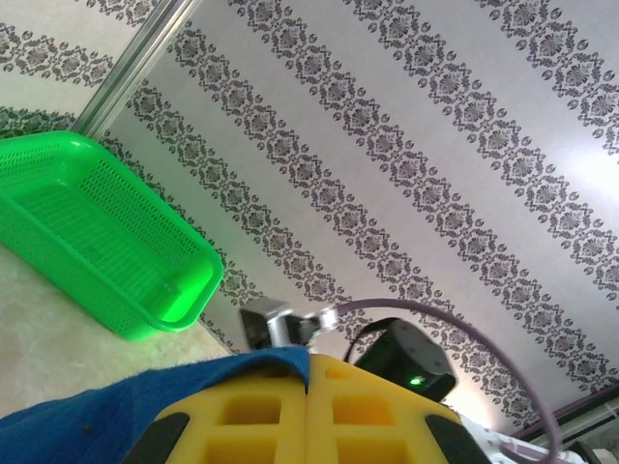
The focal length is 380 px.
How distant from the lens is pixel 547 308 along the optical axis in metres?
0.66

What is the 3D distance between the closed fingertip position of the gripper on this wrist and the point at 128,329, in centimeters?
53.5

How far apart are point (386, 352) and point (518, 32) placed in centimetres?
53.5

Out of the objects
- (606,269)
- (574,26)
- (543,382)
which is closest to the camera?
(574,26)

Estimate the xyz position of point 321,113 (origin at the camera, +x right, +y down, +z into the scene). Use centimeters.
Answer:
(3.2, -20.9, 65.2)

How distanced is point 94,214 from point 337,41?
533 millimetres

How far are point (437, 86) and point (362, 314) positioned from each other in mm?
422

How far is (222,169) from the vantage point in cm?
71.8

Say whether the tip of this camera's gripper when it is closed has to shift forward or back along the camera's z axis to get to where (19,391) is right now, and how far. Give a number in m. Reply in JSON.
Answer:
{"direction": "forward", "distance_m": 0.340}

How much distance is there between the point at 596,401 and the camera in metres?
0.67

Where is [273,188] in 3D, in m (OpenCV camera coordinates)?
(-0.055, -0.086, 0.706)

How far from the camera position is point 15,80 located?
21.64 inches

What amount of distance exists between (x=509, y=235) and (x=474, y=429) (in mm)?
368

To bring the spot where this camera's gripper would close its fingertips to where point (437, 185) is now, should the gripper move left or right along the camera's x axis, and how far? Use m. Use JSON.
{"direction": "right", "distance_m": 0.227}

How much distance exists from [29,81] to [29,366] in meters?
0.42

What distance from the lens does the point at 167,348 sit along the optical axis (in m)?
0.63

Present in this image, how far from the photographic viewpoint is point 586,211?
604 mm

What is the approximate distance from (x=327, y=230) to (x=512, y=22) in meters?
0.43

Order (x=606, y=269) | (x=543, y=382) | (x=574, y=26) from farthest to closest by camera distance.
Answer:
1. (x=543, y=382)
2. (x=606, y=269)
3. (x=574, y=26)

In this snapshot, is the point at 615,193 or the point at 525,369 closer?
the point at 615,193

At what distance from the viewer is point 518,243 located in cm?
64.0

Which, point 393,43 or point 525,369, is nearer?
point 393,43

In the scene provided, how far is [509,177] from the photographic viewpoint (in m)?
0.61

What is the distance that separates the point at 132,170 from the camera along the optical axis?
2.484ft

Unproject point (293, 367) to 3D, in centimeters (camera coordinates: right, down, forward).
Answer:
(-0.2, 2.8, 8.0)

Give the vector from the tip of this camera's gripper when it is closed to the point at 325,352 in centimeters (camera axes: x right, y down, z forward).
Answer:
(4.4, 20.2, 67.3)

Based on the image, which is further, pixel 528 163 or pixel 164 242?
pixel 164 242
